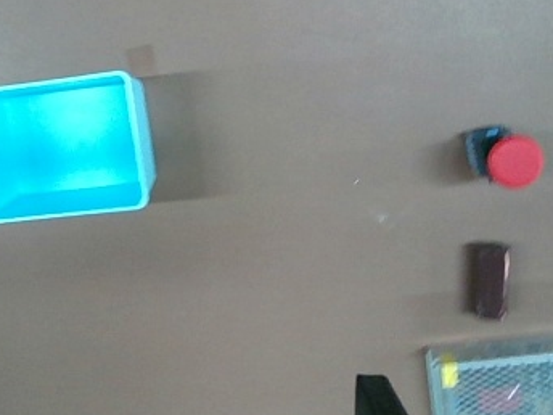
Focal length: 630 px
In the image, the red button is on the right.
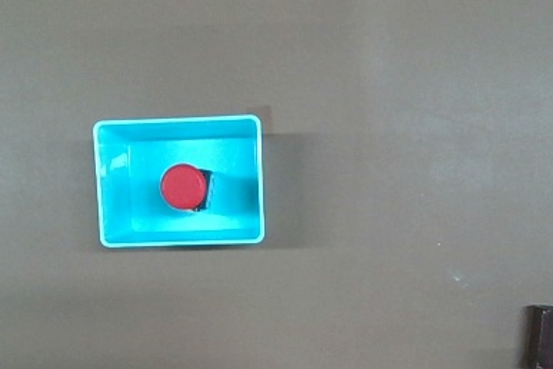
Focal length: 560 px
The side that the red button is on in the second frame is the left.
